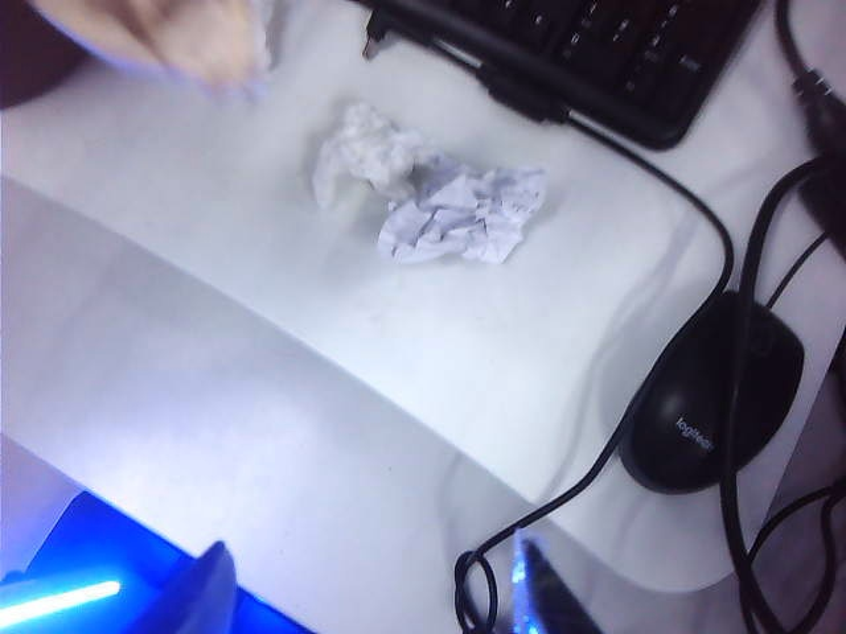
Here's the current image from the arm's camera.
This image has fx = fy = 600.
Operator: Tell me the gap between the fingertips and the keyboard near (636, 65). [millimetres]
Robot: 314 mm
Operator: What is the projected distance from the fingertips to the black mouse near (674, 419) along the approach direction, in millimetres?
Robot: 157 mm
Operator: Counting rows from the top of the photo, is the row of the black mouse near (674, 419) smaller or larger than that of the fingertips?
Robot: smaller
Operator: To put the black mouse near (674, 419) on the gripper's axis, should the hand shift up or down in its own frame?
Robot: down
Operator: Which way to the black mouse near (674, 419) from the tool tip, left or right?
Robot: right
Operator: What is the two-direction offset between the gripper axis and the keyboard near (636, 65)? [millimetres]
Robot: right: 115 mm / up: 26 mm
